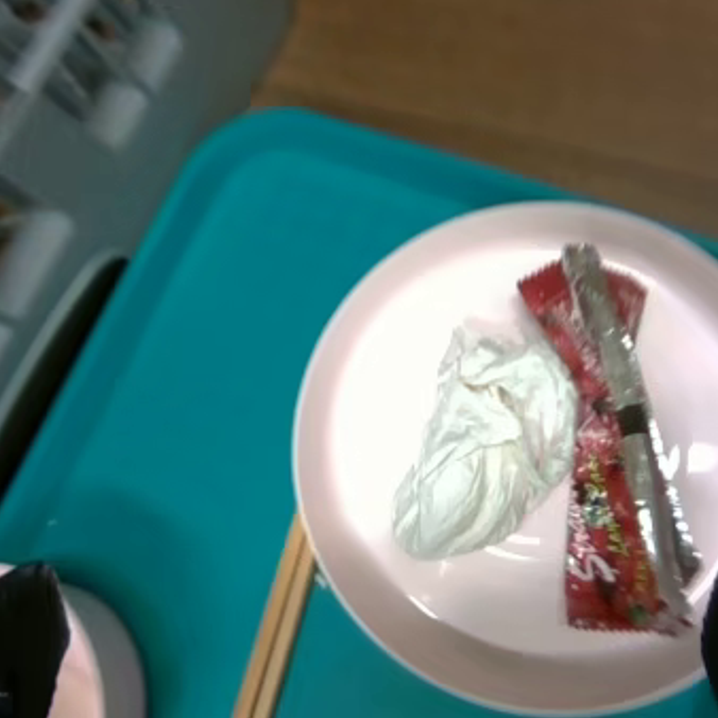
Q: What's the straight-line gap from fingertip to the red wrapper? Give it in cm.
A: 17.7 centimetres
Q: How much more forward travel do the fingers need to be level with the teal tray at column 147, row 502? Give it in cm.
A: 18.3 centimetres
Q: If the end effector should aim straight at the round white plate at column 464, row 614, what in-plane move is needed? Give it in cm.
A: 3.1 centimetres to the right, 12.7 centimetres down
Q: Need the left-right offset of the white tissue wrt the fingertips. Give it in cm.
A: 4.3 centimetres to the right
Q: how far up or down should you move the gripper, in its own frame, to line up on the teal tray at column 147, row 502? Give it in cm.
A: 12.1 centimetres down
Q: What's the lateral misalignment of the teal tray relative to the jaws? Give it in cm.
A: 10.7 centimetres to the left
